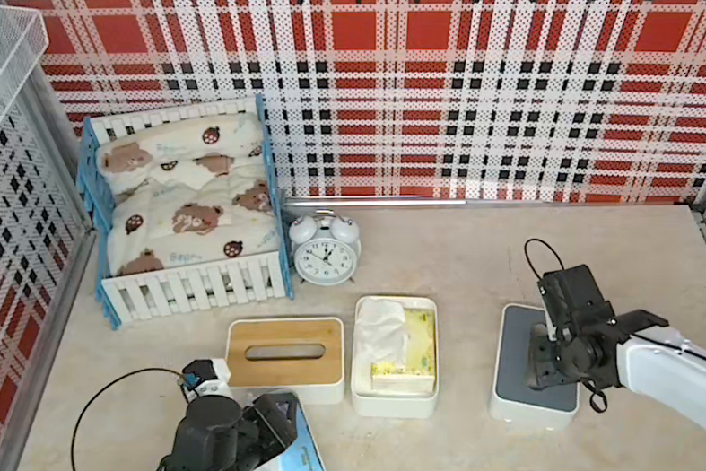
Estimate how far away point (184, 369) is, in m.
0.79
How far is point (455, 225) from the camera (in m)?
1.24
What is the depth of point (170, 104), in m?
1.13
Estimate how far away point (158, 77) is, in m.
1.09
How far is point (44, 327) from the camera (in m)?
1.12
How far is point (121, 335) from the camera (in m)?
1.06
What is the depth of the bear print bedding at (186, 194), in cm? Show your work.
Real span ≈ 24.0 cm
Opposite edges: (174, 124), (197, 263)
Span in pixels = √((197 - 174)² + (263 - 124)²) = 141 px
Focal length ≈ 660 px
Distance from the camera = focal length · real span / span in pixels = 660 · 24.0 / 141 = 112.3 cm
